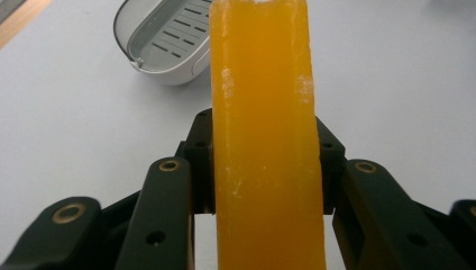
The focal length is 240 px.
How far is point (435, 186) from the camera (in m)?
0.204
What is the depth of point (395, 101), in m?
0.228
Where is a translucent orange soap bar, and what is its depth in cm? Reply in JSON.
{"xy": [268, 187], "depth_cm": 7.4}
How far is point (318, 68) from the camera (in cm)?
24.3
